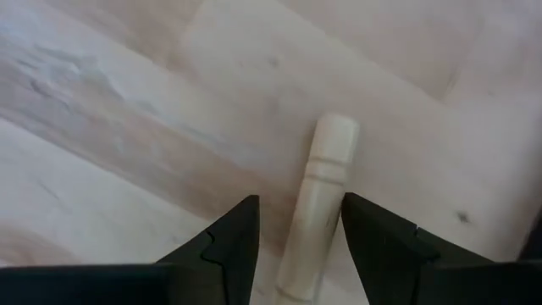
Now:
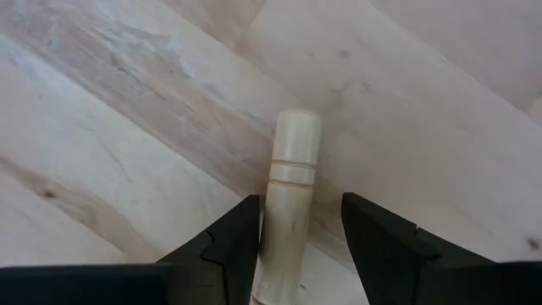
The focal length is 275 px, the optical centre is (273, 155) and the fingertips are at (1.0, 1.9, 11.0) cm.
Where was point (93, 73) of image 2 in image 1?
[13, 101]
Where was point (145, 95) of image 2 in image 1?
[74, 119]
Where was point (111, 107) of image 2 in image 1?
[38, 136]
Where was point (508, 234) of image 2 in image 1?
[441, 210]
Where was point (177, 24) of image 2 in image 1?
[102, 44]
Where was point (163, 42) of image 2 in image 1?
[88, 64]
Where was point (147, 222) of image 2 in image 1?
[92, 251]
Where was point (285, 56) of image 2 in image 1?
[217, 68]
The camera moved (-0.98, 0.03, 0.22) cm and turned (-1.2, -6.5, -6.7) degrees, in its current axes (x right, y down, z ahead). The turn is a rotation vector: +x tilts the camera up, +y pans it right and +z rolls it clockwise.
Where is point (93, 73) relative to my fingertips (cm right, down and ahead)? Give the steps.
Match in image 1: (13, 101)
Lens distortion: small
With the camera's turn undone = (13, 101) rotated by (1.2, 6.5, 6.7) degrees = (73, 74)
Shift in x = 73 - 93 = -20 px
Pixels from centre = 73 - 273 = -200 px
Depth = (focal length * move right - pixels from centre * move ahead) / shift = (275 * (-0.98) - (-200) * 0.22) / (-20) = (-269.5 - (-44)) / (-20) = -225.5 / (-20) = 11.3 cm
Right of the camera = (x - centre x) * depth / focal length = (93 - 273) * 11.3 / 275 = -7.4 cm
Down from the camera = (y - centre y) * depth / focal length = (73 - 155) * 11.3 / 275 = -3.4 cm
From the fingertips = (right, down, depth) - fingertips = (-7.4, -3.4, 11.3) - (1.0, 1.9, 11.0) = (-8.4, -5.3, 0.3) cm
Is that point where the fingertips would close? no
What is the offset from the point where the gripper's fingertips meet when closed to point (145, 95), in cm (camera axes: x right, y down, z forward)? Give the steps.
Match in image 1: (74, 119)
Lens distortion: small
With the camera's turn undone = (74, 119) rotated by (1.2, 6.5, 6.7) degrees = (123, 96)
Shift in x = 123 - 145 = -22 px
Pixels from centre = 123 - 273 = -150 px
Depth = (focal length * move right - pixels from centre * move ahead) / shift = (275 * (-0.98) - (-150) * 0.22) / (-22) = (-269.5 - (-33)) / (-22) = -236.5 / (-22) = 10.8 cm
Right of the camera = (x - centre x) * depth / focal length = (145 - 273) * 10.8 / 275 = -5.0 cm
Down from the camera = (y - centre y) * depth / focal length = (95 - 155) * 10.8 / 275 = -2.4 cm
From the fingertips = (right, down, depth) - fingertips = (-5.0, -2.4, 10.8) - (1.0, 1.9, 11.0) = (-6.0, -4.3, -0.2) cm
Is that point where the fingertips would close? no
